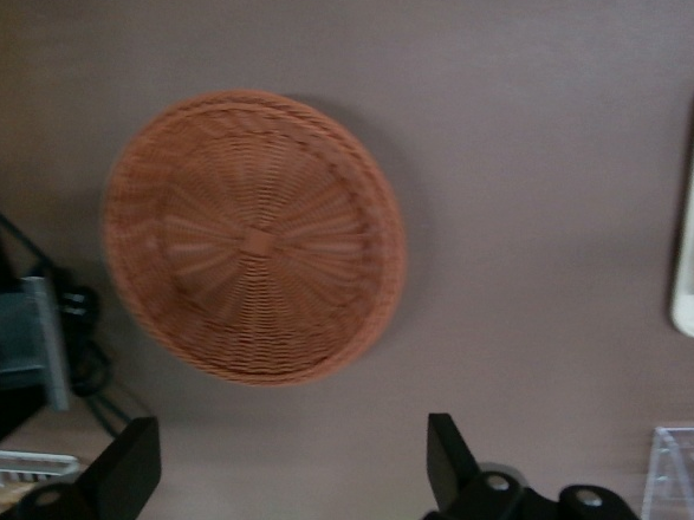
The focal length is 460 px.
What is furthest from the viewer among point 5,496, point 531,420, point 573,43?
point 5,496

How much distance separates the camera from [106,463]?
0.115 m

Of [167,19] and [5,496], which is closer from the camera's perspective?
[167,19]

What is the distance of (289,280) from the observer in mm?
490

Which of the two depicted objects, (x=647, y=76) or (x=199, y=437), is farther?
(x=199, y=437)

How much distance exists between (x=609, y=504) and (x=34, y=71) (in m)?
0.576

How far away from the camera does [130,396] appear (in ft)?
1.892

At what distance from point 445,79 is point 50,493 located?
1.380 feet

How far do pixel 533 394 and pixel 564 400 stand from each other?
0.116ft

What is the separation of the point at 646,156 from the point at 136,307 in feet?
1.709

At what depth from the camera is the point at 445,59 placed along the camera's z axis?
16.52 inches

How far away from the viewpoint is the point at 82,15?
0.446 metres

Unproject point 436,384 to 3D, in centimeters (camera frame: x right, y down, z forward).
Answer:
(10.4, 14.4, 52.4)

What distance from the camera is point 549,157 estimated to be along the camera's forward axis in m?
0.435

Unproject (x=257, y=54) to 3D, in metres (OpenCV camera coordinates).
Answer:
(-0.085, -0.195, 0.437)

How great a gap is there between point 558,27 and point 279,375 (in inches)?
16.61

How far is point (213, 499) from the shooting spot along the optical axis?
0.614m

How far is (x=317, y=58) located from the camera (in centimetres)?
43.2

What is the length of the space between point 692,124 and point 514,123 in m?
0.160

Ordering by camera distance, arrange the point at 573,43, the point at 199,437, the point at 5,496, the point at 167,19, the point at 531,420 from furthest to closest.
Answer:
the point at 5,496, the point at 199,437, the point at 531,420, the point at 167,19, the point at 573,43

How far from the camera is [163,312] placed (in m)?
0.488

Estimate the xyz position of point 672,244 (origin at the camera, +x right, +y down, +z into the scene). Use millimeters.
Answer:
(325, -16, 446)

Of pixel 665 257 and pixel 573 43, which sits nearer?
pixel 573 43
